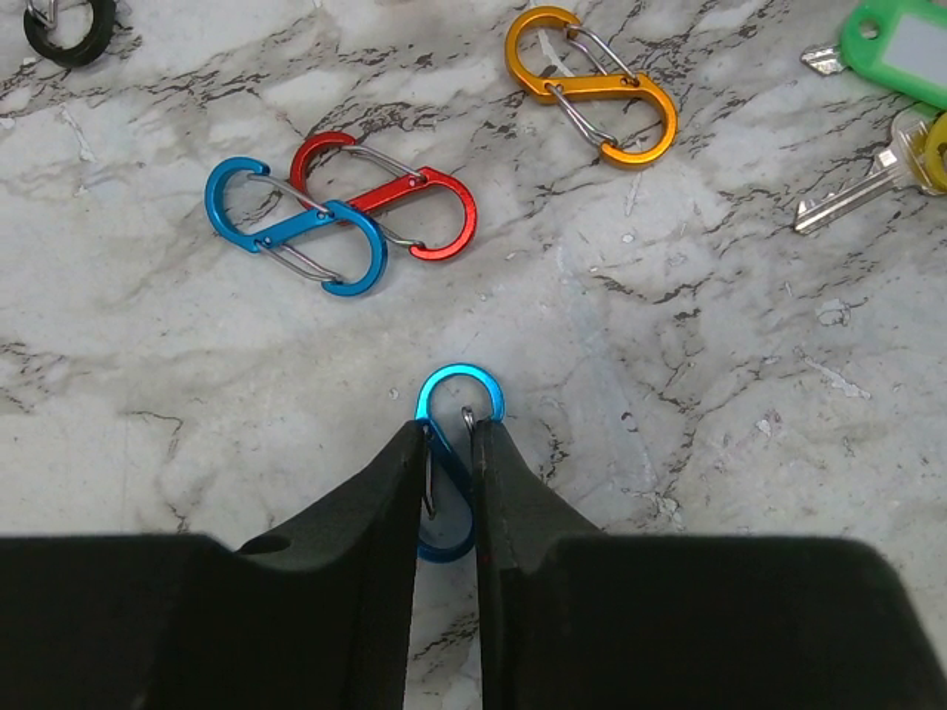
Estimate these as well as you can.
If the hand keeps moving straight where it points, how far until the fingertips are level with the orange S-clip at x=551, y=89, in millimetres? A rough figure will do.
64
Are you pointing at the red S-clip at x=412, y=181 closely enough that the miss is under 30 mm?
No.
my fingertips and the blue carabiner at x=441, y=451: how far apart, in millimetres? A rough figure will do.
6
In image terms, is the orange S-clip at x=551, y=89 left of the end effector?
No.
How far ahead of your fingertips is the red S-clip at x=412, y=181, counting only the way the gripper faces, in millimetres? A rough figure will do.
48
